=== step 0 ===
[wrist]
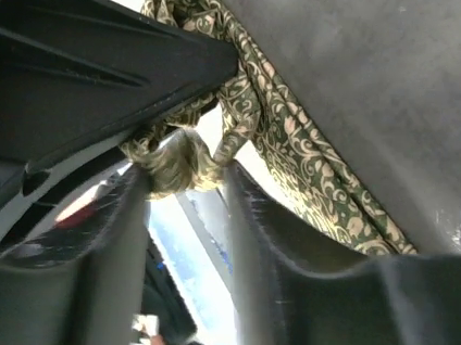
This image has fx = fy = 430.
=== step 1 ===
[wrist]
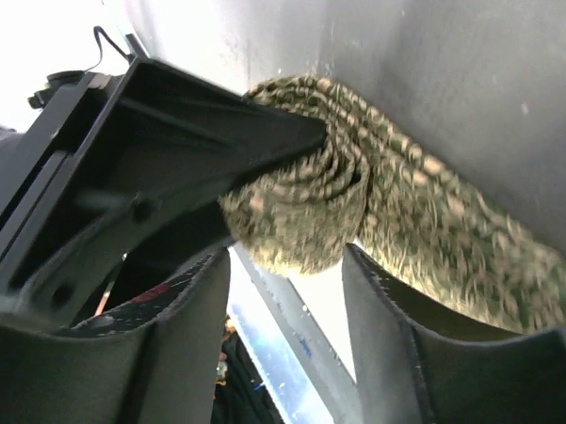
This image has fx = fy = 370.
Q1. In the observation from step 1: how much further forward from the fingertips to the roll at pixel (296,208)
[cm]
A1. 0.6 cm

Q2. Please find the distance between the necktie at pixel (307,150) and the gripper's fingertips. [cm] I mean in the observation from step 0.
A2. 4.3 cm

